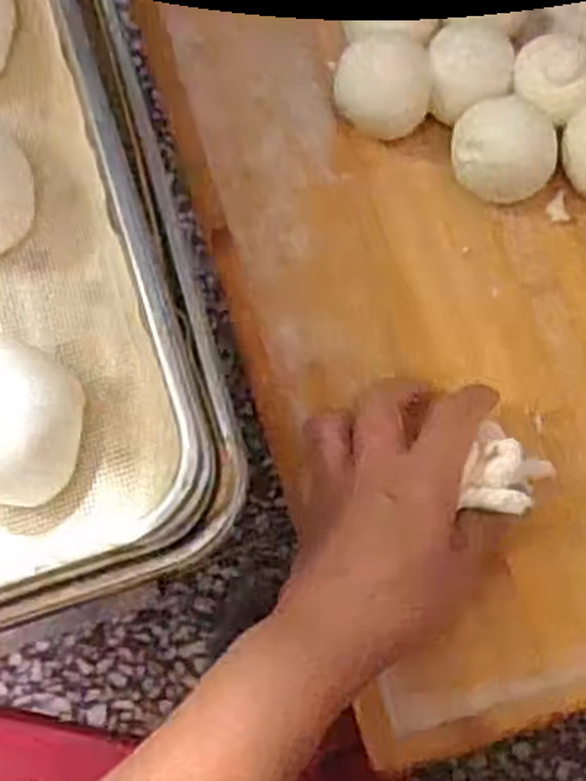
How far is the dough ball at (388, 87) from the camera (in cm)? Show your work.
Endpoints: (384, 33), (384, 141)
True span ≈ 5.5 cm
Span in pixels = 141 - 33 = 108 px
Focal length ≈ 940 px
Depth = focal length · true span / span in pixels = 940 · 5.5 / 108 = 47.9 cm
